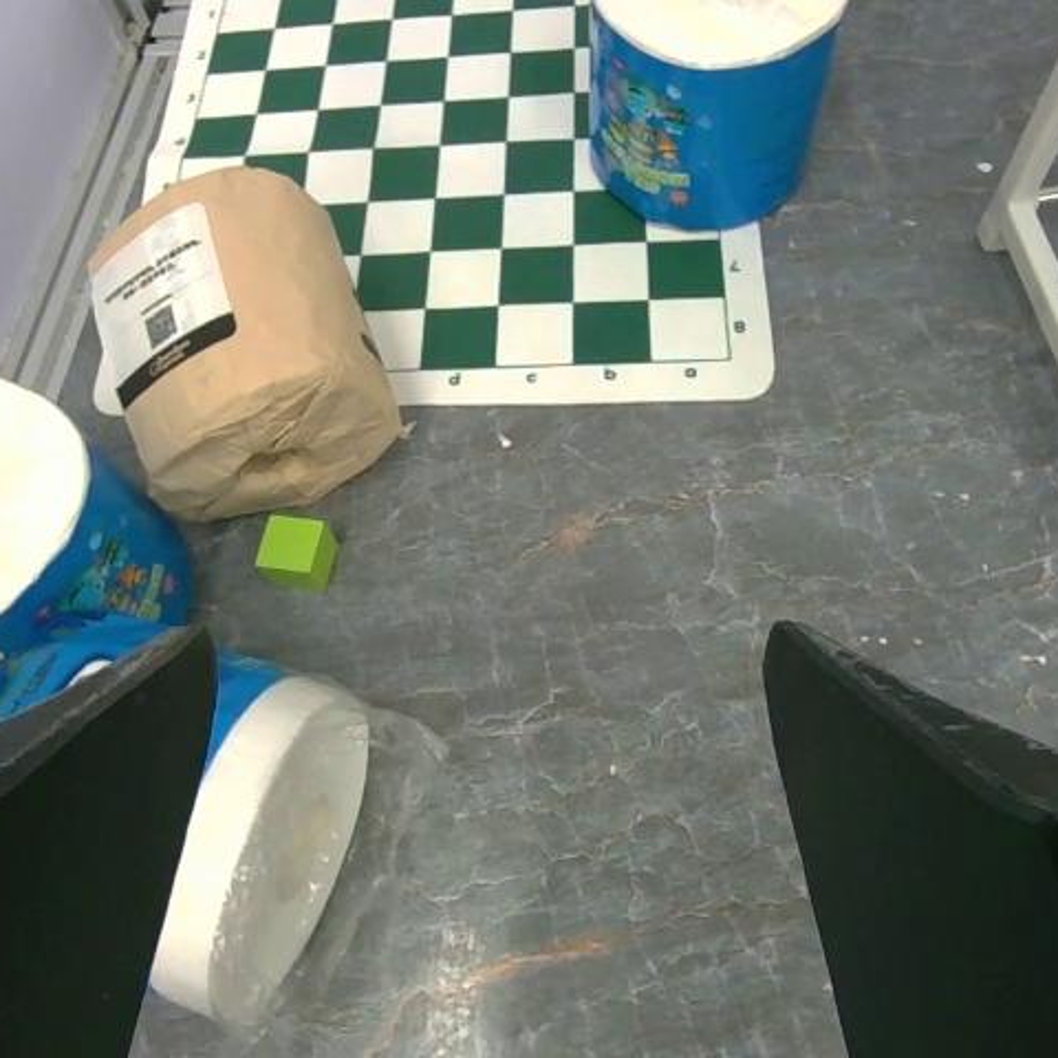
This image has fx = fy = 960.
If you ran np.fliplr on the photo, which side would the tan roll appear on, left or right?
a) right b) left
=> a) right
Reading the image line by line, starting at the top like a page of text, which of the small green cube @ column 296, row 556 or the tan roll comes earlier?
a) the small green cube b) the tan roll
=> b) the tan roll
Suppose a fan blew on the tan roll from the side that faces the centre of the picture. Which way would it get pushed, right or left?
a) left b) right
=> a) left
